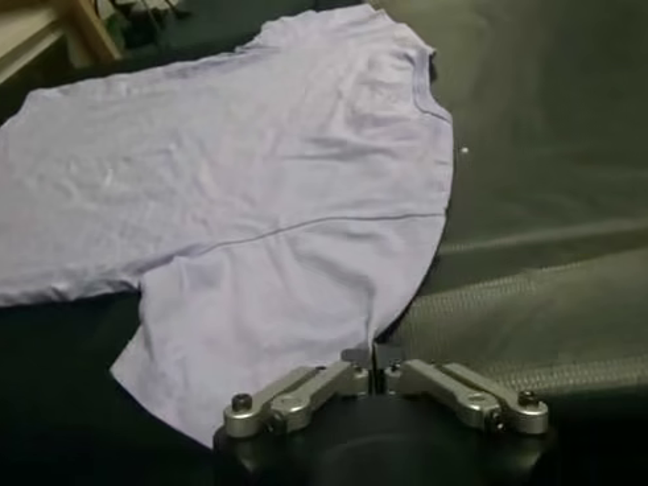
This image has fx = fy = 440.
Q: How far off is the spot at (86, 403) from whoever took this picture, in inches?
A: 10.3
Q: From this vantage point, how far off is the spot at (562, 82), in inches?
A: 14.7
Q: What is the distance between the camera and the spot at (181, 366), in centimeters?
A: 25.7
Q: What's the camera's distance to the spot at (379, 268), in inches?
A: 10.7
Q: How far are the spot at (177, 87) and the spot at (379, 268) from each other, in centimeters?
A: 42.2
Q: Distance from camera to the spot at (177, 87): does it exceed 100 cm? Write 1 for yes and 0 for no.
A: 0
